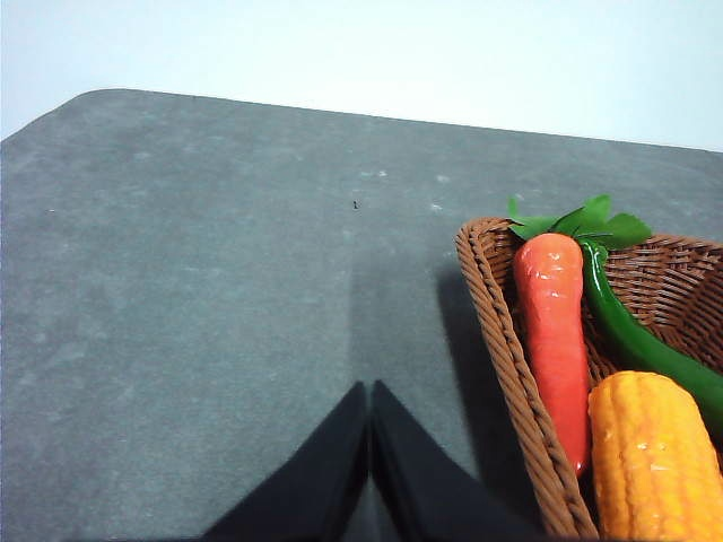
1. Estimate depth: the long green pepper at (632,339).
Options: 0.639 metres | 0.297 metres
0.297 metres
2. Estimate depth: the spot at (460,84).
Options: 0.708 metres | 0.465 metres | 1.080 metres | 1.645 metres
0.708 metres
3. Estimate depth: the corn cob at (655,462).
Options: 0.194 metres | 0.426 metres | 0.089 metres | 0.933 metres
0.194 metres
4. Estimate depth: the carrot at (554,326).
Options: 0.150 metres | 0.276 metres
0.276 metres
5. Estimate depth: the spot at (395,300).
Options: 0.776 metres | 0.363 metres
0.363 metres
